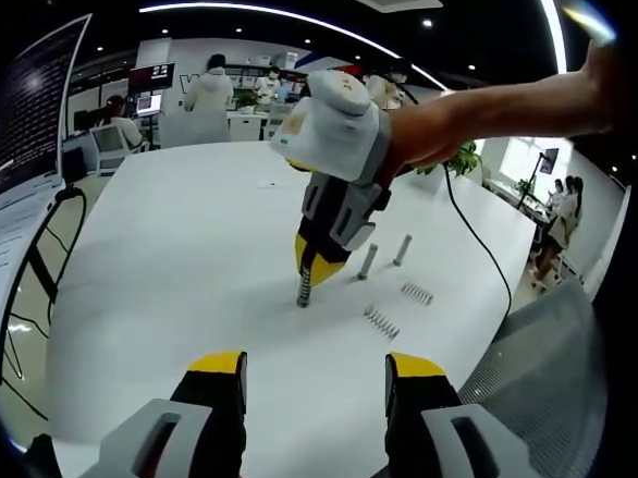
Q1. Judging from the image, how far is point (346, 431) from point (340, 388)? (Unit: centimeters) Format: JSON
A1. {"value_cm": 4.8}

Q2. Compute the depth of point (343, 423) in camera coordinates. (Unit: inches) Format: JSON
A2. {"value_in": 6.3}

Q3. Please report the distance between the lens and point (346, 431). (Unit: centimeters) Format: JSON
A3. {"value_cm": 15.3}

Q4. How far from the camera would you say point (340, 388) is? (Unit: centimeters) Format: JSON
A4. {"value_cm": 19.3}

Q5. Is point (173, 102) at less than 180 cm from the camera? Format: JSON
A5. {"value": false}

